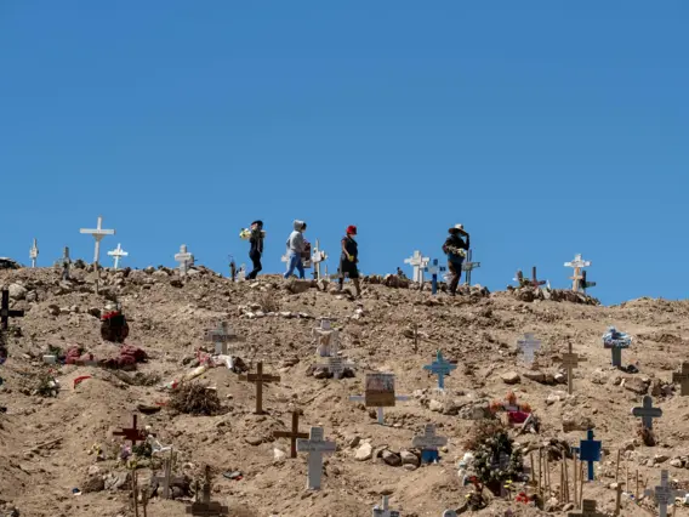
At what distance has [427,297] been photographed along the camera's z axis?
40.2m

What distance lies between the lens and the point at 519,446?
26.0 meters

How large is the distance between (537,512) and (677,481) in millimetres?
3578

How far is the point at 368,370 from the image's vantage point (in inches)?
1236

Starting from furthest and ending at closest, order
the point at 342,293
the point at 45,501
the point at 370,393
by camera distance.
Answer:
the point at 342,293, the point at 370,393, the point at 45,501

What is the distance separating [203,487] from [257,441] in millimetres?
2704

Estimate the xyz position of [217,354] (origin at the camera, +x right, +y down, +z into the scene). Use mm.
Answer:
(-2700, 2054, 32509)

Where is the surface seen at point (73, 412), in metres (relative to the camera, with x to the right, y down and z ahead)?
(-4.89, 2.77, 27.55)

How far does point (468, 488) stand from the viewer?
77.3 feet

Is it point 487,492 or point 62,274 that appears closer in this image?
point 487,492

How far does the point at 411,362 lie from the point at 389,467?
6500 millimetres

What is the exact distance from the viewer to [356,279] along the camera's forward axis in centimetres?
3944

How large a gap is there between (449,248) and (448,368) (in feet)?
36.1

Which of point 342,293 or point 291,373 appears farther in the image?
point 342,293

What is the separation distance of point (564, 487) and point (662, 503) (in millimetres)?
1491

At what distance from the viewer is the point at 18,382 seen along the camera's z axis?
29.4 metres

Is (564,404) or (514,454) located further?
(564,404)

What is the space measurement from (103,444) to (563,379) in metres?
10.1

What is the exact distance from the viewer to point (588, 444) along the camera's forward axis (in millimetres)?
24644

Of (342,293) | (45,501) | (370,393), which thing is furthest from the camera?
(342,293)

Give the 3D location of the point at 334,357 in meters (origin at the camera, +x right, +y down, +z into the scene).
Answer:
(-0.21, 2.04, 31.44)

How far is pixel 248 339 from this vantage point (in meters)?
34.4

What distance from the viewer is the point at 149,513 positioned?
22.7 m
